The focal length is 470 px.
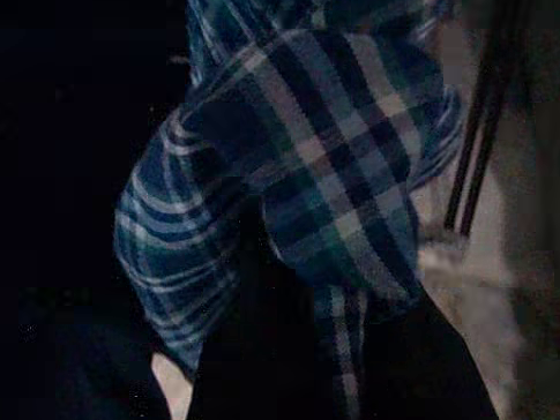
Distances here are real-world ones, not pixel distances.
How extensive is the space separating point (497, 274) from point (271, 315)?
0.716 m

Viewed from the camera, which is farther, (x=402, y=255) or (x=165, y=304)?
(x=165, y=304)

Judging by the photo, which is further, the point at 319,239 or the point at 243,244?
the point at 243,244

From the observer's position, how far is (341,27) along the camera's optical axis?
68 millimetres

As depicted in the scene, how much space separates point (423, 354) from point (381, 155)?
26 mm

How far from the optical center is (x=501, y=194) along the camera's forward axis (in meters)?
0.749

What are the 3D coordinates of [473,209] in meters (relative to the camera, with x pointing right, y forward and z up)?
(0.296, 0.715, 0.001)

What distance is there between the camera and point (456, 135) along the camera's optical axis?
0.257 ft

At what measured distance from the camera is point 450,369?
58mm

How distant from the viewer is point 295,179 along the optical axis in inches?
2.37

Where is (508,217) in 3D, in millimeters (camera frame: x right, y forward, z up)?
(358, 732, -12)

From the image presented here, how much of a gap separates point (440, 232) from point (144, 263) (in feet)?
2.180

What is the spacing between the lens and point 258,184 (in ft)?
0.205

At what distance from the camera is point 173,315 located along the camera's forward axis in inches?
4.09

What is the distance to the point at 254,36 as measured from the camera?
0.238 ft

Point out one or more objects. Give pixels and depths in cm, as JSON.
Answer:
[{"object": "plaid cloth", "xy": [300, 187], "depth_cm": 6.0}]

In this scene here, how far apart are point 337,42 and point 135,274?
2.57 inches
